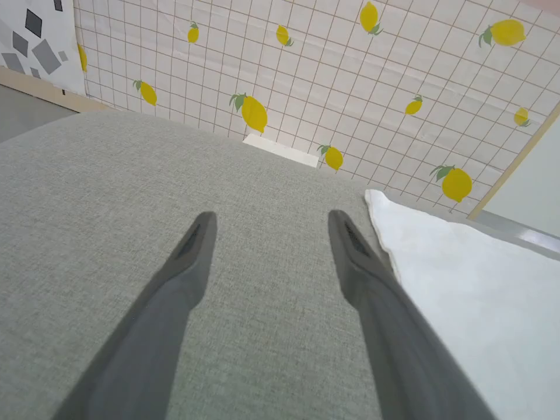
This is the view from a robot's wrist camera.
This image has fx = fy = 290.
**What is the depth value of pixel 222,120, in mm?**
Approx. 860mm.

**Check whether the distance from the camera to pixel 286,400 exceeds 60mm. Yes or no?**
Yes.

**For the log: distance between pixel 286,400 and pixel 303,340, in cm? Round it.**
Approx. 3cm.

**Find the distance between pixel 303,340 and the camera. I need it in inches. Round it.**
Approx. 6in.

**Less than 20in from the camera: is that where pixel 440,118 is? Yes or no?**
No.

